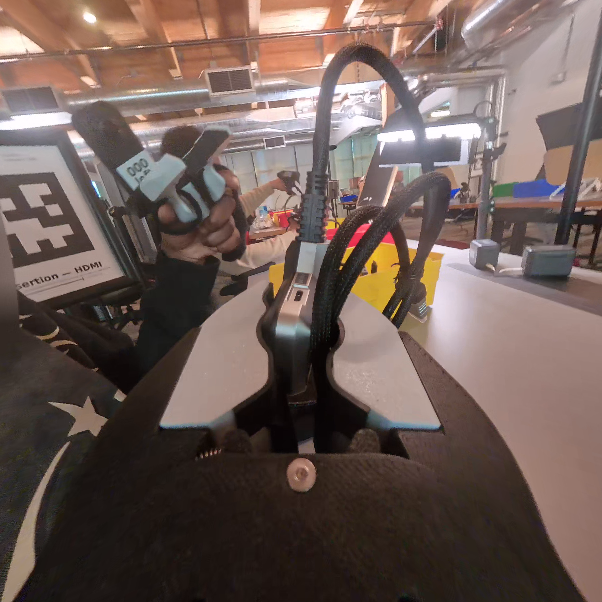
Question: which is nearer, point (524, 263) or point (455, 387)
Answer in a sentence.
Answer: Point (455, 387) is closest.

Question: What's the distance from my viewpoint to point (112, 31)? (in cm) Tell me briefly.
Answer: 335.9 cm.

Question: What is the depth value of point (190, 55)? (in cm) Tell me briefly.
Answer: 404.8 cm.

